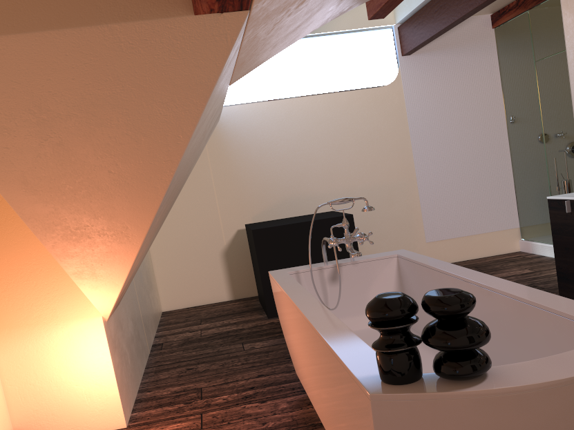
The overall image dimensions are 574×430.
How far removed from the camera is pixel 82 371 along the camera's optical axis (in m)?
3.10

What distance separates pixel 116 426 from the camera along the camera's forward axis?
3.15m

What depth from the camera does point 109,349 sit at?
3.11 m

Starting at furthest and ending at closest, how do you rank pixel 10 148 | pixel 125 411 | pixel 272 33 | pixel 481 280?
pixel 125 411 → pixel 481 280 → pixel 272 33 → pixel 10 148

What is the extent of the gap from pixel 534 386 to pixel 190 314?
477 centimetres

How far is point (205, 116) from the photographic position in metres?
1.97

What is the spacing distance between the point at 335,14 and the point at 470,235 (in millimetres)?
4171

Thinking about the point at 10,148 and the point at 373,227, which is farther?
the point at 373,227

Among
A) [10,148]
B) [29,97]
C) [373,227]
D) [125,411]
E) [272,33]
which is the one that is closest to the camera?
[29,97]

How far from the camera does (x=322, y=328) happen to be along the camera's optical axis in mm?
2015

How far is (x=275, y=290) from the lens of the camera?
320 centimetres

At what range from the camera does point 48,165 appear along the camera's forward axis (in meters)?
1.82

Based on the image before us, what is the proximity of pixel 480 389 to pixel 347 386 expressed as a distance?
0.43m

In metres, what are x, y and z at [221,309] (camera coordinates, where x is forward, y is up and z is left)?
(5.81, -0.90, 0.63)

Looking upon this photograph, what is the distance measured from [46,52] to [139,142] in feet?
1.40

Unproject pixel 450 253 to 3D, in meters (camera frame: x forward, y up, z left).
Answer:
(6.50, -0.41, -1.74)

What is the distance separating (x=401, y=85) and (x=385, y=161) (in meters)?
0.79

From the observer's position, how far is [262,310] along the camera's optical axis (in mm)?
5518

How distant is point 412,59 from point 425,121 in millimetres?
647

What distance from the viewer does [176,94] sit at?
64.8 inches

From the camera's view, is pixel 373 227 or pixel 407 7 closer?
pixel 407 7

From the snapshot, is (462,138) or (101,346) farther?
(462,138)

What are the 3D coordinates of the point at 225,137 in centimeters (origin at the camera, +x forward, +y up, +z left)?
(611, 76, 61)
